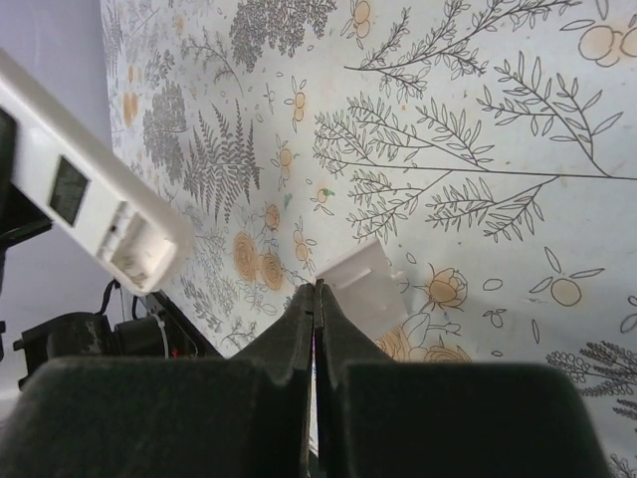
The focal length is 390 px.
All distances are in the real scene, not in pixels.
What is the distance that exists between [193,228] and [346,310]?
0.27 metres

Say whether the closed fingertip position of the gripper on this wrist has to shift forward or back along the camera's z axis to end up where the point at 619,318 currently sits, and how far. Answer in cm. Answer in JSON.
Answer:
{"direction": "back", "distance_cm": 3.1}

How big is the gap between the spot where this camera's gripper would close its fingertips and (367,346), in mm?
63

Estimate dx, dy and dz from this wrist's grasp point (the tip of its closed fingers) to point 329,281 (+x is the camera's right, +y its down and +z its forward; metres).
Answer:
(0.006, -0.004, 0.006)

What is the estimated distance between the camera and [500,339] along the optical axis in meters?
0.15

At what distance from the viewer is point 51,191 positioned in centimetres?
18.4

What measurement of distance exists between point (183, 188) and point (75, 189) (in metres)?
0.23

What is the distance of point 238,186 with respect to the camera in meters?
0.30

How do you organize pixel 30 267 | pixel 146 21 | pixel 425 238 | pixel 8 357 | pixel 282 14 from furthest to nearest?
pixel 30 267
pixel 146 21
pixel 8 357
pixel 282 14
pixel 425 238

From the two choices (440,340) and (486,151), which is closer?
(486,151)

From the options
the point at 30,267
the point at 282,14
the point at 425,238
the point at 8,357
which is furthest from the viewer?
the point at 30,267

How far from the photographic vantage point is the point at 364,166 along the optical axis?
0.20 m

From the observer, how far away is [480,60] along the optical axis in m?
0.14

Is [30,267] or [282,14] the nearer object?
[282,14]

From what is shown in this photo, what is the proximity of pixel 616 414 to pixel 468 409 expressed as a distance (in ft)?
0.42

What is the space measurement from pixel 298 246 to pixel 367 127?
0.09 metres

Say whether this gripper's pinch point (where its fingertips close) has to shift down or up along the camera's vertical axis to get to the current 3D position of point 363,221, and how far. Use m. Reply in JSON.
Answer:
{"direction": "up", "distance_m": 0.030}

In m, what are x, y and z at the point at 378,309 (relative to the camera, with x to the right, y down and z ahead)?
(0.025, 0.028, 0.166)

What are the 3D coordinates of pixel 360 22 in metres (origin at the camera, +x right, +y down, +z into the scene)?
(0.020, -0.105, 0.184)

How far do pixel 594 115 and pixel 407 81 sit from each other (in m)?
0.07

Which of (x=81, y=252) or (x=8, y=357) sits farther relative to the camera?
(x=81, y=252)

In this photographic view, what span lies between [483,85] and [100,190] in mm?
163

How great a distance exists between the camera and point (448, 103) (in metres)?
0.15

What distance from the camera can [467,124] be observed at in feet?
0.49

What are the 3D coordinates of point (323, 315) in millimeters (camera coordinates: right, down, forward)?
(1, 20, 109)

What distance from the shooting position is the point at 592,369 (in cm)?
12.6

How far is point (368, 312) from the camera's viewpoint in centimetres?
16.4
